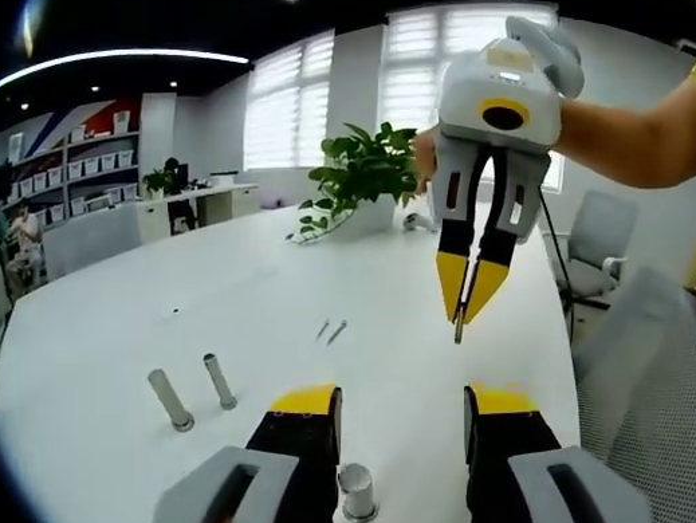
### Which is further off, the spot at pixel <431, 390> or the spot at pixel <386, 247>? Reply in plain English.
Between the spot at pixel <431, 390> and the spot at pixel <386, 247>, the more distant from the lens is the spot at pixel <386, 247>.

### Which is further off, the spot at pixel <610, 407> or the spot at pixel <400, 86>? Reply in plain English.
Between the spot at pixel <610, 407> and the spot at pixel <400, 86>, the more distant from the lens is the spot at pixel <400, 86>.

### Which is further off, the spot at pixel <339, 347> or the spot at pixel <376, 487>? Reply in plain English.
Between the spot at pixel <339, 347> and the spot at pixel <376, 487>, the more distant from the lens is the spot at pixel <339, 347>.

### What's the z-distance of the spot at pixel <577, 267> from the camera? Reply in plain English.
The camera is separated from the spot at pixel <577, 267> by 1318 millimeters.

